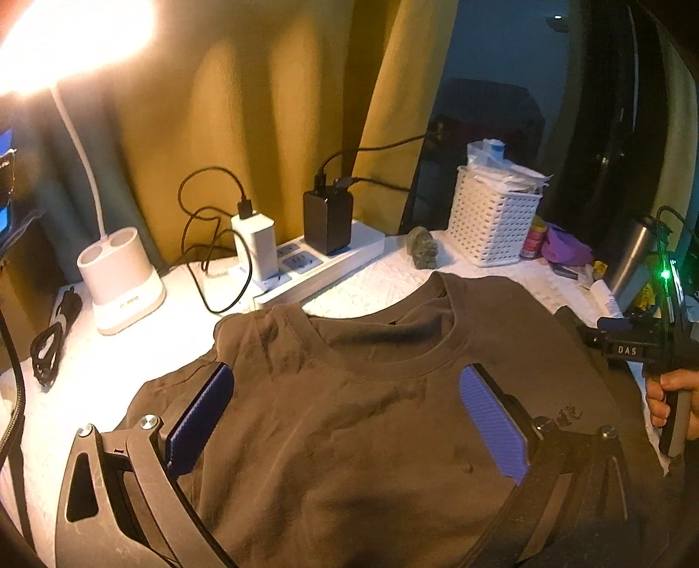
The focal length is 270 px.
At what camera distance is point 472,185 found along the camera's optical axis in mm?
304

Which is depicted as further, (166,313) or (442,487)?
(166,313)

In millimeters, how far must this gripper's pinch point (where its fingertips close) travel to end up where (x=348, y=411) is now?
70

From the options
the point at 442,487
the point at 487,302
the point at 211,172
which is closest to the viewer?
the point at 442,487

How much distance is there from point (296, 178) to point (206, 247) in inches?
5.82

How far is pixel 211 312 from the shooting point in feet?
0.819

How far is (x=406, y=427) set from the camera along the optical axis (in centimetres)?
17.1

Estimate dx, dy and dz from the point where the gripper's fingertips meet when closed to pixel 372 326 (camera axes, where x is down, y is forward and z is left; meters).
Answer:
(-0.002, 0.099, -0.021)

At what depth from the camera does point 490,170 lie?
0.865ft

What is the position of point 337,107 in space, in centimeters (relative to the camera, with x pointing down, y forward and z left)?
(-20.0, 24.7, 1.2)

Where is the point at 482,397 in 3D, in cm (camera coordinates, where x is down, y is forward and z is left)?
(4.0, 8.5, -5.0)

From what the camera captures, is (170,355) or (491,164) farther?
(491,164)

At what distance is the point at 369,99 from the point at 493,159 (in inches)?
6.28

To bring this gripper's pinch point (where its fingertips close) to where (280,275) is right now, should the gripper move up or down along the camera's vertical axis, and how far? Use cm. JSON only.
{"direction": "up", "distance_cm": 4.8}

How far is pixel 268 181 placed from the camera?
0.907ft

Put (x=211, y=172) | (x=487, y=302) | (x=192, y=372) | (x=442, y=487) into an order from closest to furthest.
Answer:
(x=442, y=487) < (x=192, y=372) < (x=211, y=172) < (x=487, y=302)

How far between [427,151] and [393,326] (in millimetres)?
249

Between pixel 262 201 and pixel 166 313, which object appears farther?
pixel 262 201

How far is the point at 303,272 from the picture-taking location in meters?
0.266

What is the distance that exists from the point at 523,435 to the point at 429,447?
0.121m

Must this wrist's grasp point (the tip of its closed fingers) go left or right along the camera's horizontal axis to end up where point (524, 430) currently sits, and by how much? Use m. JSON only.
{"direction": "right", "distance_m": 0.053}

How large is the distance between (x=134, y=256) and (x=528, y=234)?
0.528 m

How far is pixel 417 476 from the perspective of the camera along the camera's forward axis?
0.141 metres

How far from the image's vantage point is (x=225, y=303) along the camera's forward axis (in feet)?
0.860

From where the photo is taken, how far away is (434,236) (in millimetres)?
389

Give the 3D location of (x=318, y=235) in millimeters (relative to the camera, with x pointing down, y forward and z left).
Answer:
(-57, 282, 32)

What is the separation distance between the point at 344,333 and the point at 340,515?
5.75 inches
